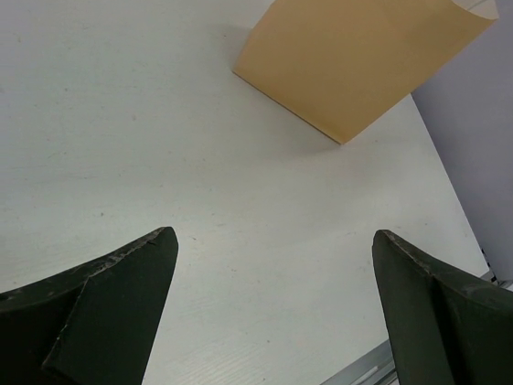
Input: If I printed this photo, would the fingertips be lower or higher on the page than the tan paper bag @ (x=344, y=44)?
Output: Lower.
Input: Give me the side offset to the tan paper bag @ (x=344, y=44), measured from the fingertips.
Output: Right 2.8 inches.
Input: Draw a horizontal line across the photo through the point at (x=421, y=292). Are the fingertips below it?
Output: No.
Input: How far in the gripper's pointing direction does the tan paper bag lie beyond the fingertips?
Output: Roughly 12.8 inches.
